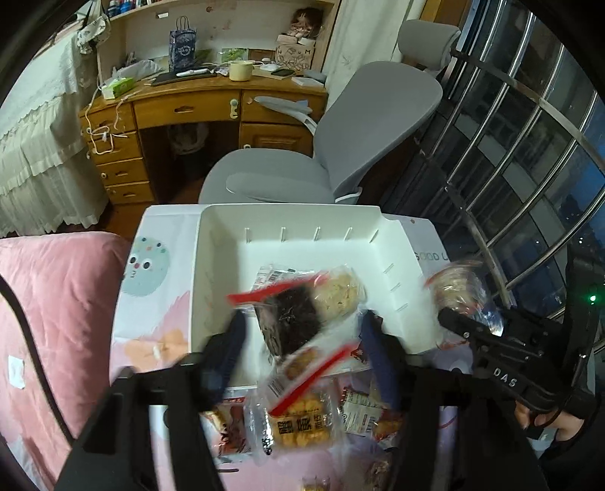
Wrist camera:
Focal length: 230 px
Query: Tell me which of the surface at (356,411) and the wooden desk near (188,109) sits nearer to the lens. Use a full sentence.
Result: Between the wooden desk near (188,109) and the surface at (356,411), the nearer to the camera turns out to be the surface at (356,411).
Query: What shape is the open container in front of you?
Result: Rectangular, with rounded corners
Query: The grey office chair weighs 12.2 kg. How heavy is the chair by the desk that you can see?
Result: The grey office chair weighs 12.2 kg.
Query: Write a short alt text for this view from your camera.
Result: Gripper handling packaged food in a bedroom
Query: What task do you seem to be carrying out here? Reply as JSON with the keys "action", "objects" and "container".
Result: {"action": "moving", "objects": "packaged snacks", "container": "white bin"}
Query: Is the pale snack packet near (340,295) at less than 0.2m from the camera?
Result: no
